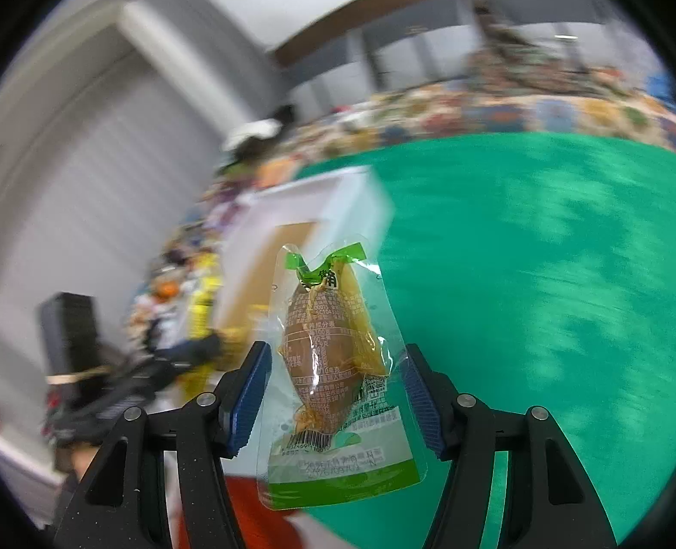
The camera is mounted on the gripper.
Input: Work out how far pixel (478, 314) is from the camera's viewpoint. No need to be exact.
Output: Around 28 cm.
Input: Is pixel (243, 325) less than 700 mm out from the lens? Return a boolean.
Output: True
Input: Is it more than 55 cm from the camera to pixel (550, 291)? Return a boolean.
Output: False
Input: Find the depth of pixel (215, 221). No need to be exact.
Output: Around 89 cm.
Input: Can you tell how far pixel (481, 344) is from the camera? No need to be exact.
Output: 26 cm.
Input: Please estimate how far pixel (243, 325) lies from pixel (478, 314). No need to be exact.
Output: Roughly 42 cm in a straight line.
